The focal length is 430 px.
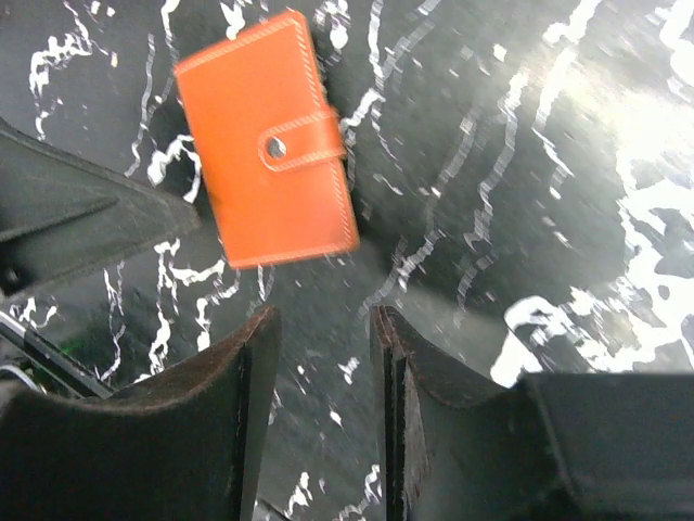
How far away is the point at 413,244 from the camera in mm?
198

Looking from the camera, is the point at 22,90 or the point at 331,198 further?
the point at 22,90

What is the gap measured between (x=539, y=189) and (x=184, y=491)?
16.1 cm

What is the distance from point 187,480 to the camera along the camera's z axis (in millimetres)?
62

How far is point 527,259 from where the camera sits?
0.18 m

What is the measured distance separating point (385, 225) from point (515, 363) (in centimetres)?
8.7

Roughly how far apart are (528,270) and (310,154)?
0.346ft

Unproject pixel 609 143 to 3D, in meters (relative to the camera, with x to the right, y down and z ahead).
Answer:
(0.097, -0.045, 0.157)

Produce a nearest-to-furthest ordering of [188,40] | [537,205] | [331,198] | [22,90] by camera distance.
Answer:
[537,205]
[331,198]
[188,40]
[22,90]

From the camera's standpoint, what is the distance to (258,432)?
0.11 meters

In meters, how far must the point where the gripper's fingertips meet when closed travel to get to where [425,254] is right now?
0.07

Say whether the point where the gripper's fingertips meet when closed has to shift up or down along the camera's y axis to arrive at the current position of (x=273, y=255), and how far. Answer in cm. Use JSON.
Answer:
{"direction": "up", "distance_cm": 2.1}

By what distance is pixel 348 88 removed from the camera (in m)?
0.19

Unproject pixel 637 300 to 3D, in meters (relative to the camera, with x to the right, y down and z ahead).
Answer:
(0.115, 0.014, 0.168)

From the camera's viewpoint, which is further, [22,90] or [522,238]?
[22,90]

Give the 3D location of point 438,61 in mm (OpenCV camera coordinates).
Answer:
(37, -83, 173)

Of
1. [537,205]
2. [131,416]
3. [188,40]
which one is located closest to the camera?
[131,416]

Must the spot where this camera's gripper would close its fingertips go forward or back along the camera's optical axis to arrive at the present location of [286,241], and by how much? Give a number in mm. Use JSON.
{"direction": "forward", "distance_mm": 57}

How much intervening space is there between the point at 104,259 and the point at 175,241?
0.09 metres

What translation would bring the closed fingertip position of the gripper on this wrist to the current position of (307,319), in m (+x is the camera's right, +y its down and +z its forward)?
(-0.014, 0.013, 0.085)

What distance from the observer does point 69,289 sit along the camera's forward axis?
0.31m

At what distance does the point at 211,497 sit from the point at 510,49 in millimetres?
174

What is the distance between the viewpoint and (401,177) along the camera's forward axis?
0.629ft

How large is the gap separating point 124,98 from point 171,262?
0.323 ft

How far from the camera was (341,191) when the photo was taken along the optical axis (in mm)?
191

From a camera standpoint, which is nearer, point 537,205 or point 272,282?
point 537,205

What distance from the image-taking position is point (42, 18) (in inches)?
9.93
